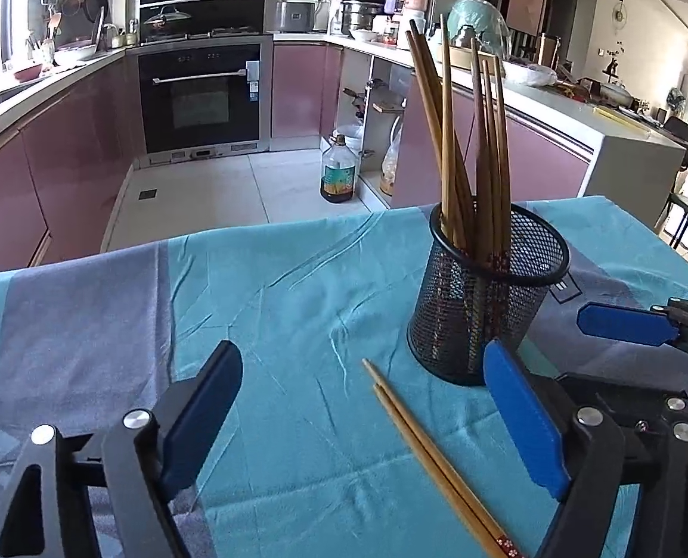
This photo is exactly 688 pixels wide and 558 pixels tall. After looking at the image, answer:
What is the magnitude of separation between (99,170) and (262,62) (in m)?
1.147

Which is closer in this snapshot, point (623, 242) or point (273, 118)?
point (623, 242)

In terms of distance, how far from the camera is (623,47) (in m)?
2.871

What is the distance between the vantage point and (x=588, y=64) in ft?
9.904

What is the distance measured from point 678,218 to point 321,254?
3.342m

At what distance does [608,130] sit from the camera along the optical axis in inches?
23.71

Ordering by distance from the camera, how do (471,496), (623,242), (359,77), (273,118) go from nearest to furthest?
(471,496) → (623,242) → (359,77) → (273,118)

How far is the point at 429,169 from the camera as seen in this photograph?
123.5 cm

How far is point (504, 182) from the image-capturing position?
0.216 meters

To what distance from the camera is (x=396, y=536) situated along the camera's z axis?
0.151 meters

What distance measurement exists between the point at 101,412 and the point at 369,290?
218 mm

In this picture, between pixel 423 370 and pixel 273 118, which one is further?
pixel 273 118

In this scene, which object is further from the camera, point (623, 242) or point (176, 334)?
point (623, 242)

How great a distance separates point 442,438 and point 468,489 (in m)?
0.037

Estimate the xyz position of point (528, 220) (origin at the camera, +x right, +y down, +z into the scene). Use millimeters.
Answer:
(123, -37, 220)

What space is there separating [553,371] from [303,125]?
230.4cm

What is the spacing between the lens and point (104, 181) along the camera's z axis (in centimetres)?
138.4

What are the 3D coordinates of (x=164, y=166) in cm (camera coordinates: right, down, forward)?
(-114.4, -68.3, 203.9)

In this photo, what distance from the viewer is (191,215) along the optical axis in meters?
1.662

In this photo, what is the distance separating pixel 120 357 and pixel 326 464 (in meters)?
0.152

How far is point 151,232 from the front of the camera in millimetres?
1529

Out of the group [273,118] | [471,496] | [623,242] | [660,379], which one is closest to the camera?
[471,496]

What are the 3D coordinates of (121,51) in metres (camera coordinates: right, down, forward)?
(-1.277, -1.227, 1.478)
